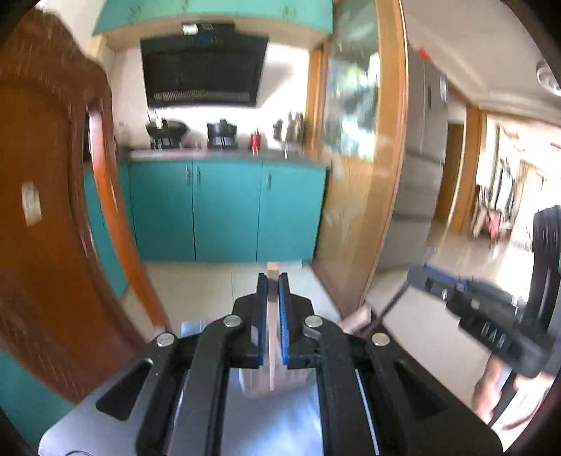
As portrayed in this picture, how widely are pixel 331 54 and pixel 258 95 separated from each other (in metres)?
0.70

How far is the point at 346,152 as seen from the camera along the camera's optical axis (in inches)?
46.27

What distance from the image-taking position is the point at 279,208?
1386 mm

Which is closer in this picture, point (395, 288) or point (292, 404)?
point (292, 404)

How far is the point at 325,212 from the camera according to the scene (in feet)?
4.73

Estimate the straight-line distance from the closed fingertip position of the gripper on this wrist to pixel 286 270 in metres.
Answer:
1.46

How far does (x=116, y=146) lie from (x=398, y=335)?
7.845 ft

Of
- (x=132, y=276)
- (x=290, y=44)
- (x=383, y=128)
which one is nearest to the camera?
(x=132, y=276)

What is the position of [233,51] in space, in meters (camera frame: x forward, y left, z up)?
(1.079, 0.255, 1.179)

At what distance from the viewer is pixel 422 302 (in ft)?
4.07

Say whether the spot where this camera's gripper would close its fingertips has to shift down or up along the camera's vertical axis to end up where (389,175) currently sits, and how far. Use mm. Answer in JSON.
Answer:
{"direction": "up", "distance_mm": 250}

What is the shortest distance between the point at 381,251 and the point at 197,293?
1.03m

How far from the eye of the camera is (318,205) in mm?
1428

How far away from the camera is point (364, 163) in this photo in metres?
1.00

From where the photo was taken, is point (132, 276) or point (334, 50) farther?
point (334, 50)

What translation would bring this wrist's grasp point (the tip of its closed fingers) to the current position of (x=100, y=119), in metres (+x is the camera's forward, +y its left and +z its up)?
(0.080, 0.249, 0.191)

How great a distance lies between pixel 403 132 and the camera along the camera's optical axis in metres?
0.70

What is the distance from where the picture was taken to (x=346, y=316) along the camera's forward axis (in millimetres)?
1100

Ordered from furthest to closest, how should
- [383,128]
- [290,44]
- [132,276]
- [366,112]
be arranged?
[290,44] > [366,112] > [383,128] > [132,276]

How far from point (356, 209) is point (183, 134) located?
3.938ft

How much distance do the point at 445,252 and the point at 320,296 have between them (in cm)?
223.2

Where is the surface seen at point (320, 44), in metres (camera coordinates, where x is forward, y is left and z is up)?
(1.267, -0.405, 1.506)

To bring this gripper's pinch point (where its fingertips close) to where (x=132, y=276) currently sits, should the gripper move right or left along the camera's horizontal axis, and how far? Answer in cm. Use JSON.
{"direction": "left", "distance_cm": 23.3}

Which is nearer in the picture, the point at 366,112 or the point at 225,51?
the point at 366,112

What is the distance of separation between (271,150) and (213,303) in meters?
1.25

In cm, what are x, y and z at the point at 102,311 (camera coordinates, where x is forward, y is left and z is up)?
(18.3, 20.0, -10.1)

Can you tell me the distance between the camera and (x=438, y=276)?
0.12m
